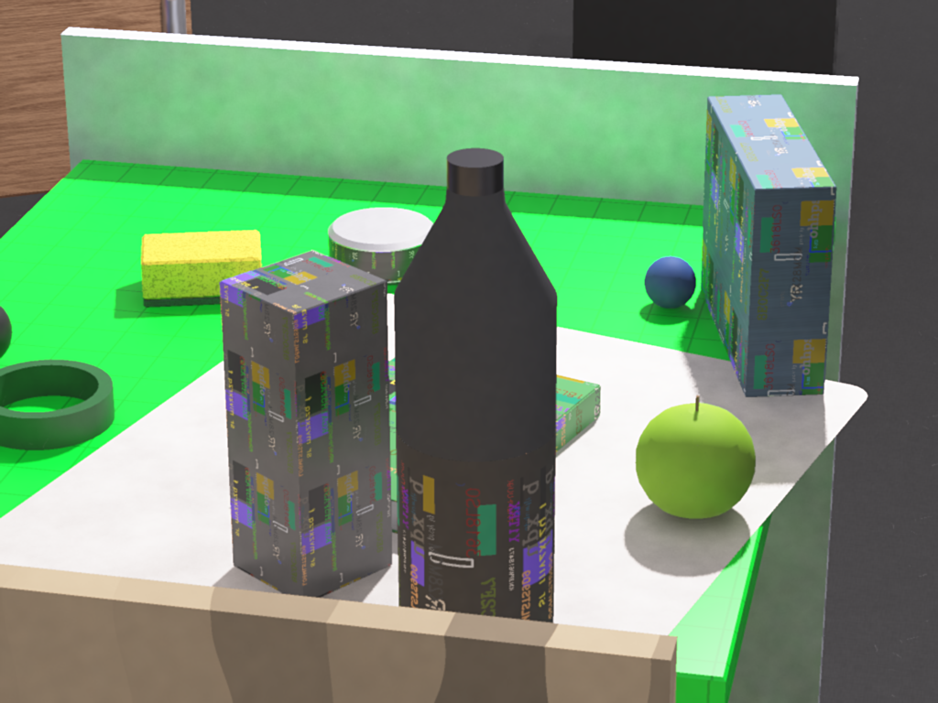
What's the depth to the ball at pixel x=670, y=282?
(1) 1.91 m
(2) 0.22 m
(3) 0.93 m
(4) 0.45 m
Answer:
(1)
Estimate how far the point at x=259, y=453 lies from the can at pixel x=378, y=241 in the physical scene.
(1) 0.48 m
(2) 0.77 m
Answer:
(1)
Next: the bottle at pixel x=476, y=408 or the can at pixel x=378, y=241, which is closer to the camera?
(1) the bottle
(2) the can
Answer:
(1)
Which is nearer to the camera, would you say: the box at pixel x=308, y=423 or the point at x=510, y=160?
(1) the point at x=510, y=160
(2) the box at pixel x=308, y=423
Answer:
(2)
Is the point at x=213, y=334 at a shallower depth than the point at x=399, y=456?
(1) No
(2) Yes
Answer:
(1)
